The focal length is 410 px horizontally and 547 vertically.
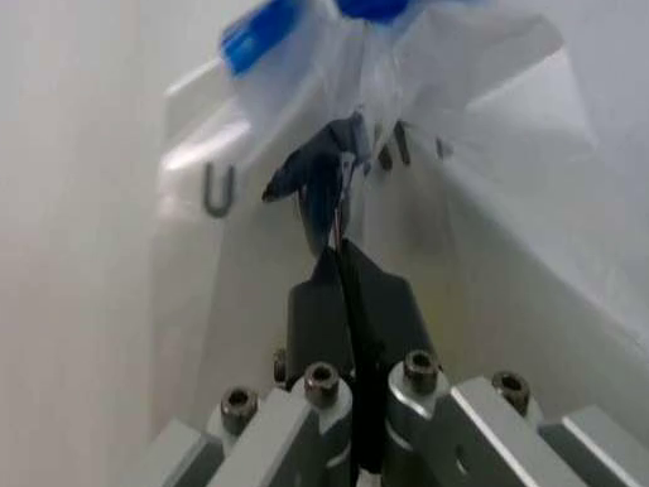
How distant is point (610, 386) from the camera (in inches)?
9.54

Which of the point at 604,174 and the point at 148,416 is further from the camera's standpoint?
the point at 148,416

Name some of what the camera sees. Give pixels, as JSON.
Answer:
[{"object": "bag", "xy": [277, 212]}]

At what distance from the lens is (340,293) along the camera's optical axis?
4.63 inches

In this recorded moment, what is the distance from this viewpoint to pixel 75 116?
45.4cm

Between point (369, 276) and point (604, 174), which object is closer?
point (369, 276)

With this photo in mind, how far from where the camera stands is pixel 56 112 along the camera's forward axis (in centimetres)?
46.9

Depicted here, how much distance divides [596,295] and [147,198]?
0.381m

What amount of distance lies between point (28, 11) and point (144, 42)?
21.4 centimetres

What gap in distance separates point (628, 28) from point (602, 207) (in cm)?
7.8

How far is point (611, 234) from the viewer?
0.811 ft

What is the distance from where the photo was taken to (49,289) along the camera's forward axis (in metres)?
0.479

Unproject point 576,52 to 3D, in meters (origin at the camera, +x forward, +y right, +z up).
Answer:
(0.258, 0.151, 0.086)

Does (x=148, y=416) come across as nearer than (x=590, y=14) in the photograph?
No

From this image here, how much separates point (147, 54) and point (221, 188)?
0.182 meters

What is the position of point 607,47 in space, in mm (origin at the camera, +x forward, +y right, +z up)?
(251, 165, 86)

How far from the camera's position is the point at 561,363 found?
24.5cm

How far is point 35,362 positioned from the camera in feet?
1.624
